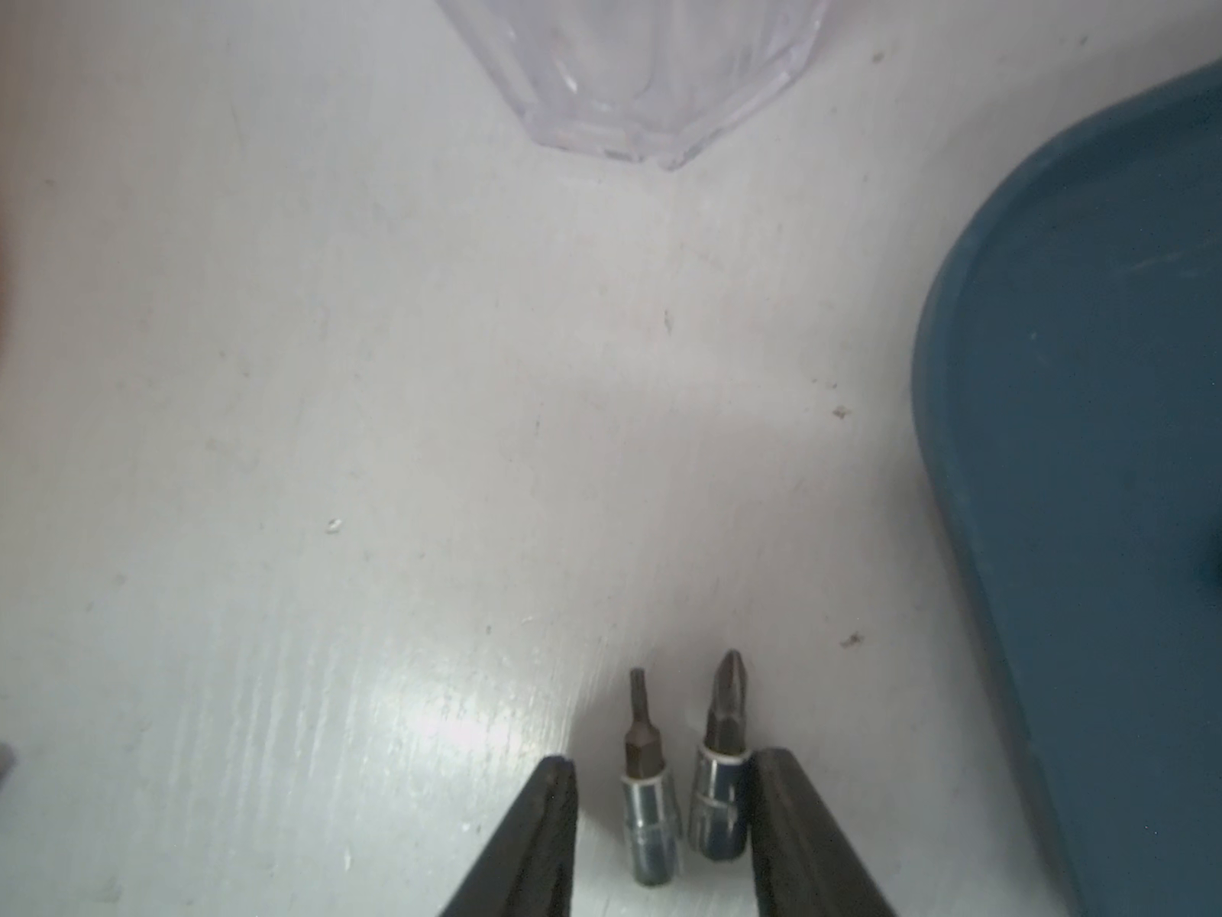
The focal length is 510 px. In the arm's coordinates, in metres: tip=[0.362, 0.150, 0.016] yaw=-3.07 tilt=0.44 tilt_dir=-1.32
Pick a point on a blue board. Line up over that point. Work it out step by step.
Blue board: pixel (1120, 361)
Where the gripper would land: (639, 768)
Error right in the image ≈ 0.082 m
Error up in the image ≈ 0.069 m
Image right, in the arm's axes = (cos(yaw), sin(yaw)) = (cos(-3.07), sin(-3.07)) = (-0.997, -0.072)
Image up, in the arm's axes = (-sin(yaw), cos(yaw)) = (0.072, -0.997)
Move = error right × image right + error up × image up = 0.082 × (-0.997, -0.072) + 0.069 × (0.072, -0.997) = (-0.077, -0.075) m
New position = tip + move = (0.362, 0.150) + (-0.077, -0.075) = (0.285, 0.075) m
Length of the move = √((-0.077)² + (-0.075)²) = 0.107 m
Lined up already (within 0.02 m)? 0.107 ≥ 0.02, so no
